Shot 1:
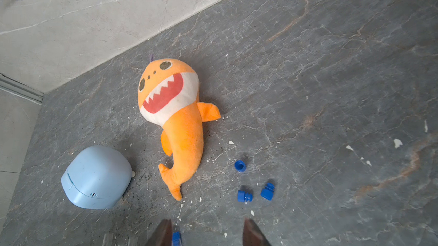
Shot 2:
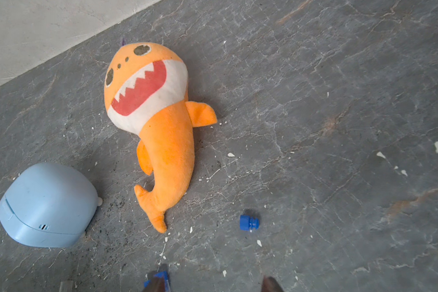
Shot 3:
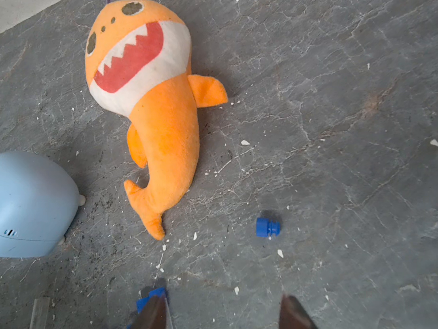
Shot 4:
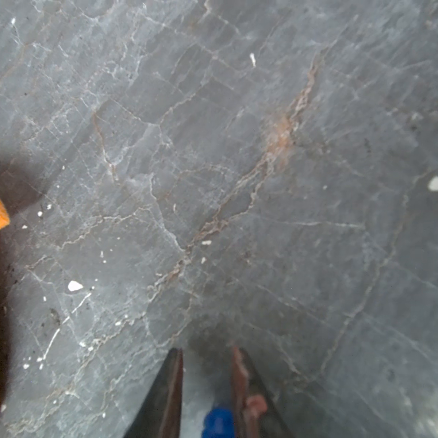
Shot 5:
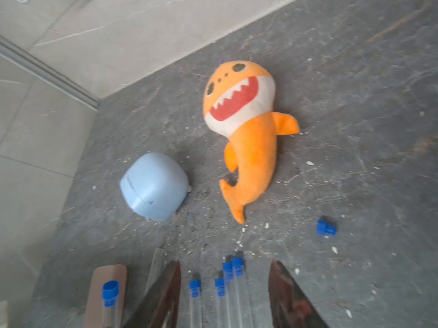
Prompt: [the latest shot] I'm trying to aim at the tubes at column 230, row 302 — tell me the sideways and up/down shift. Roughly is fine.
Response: right: 0 centimetres and down: 20 centimetres

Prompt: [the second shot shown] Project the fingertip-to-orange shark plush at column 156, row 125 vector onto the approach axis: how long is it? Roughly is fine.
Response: approx. 19 centimetres

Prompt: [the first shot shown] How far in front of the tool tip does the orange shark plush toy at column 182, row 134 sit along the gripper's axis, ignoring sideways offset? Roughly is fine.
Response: approx. 17 centimetres

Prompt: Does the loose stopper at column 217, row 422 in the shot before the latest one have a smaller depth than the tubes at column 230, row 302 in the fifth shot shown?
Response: yes

